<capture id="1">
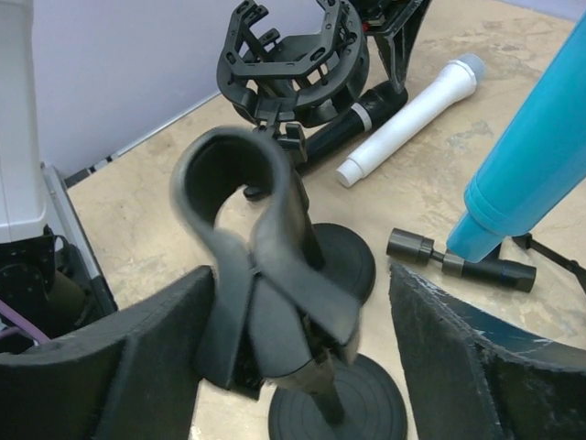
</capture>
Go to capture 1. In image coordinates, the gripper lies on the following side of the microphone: left.
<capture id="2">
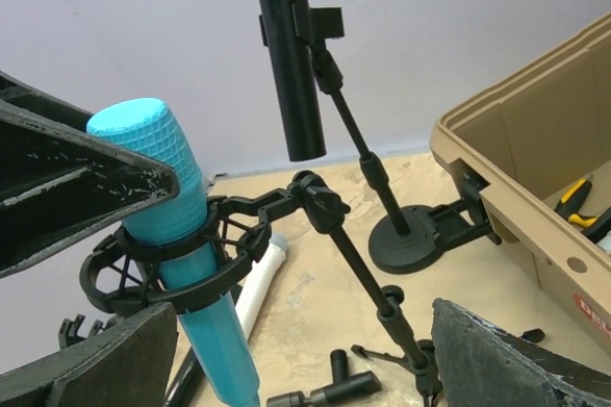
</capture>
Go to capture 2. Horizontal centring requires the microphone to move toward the right.
